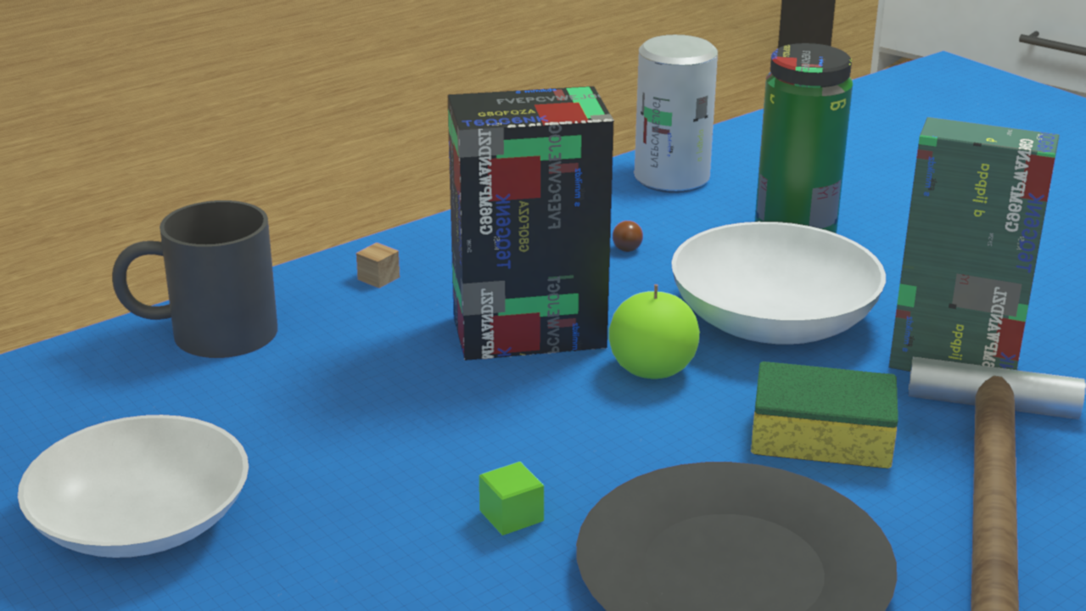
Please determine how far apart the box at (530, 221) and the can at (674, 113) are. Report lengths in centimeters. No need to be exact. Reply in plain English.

The estimated distance from the can at (674, 113) to the box at (530, 221) is 30 cm.

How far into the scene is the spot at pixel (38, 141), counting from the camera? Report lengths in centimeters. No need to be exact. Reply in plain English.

In this image, the depth of the spot at pixel (38, 141) is roughly 300 cm.

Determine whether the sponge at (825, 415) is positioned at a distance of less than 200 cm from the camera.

yes

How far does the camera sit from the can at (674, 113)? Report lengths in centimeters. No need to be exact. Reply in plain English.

The picture puts the can at (674, 113) at a depth of 128 cm.

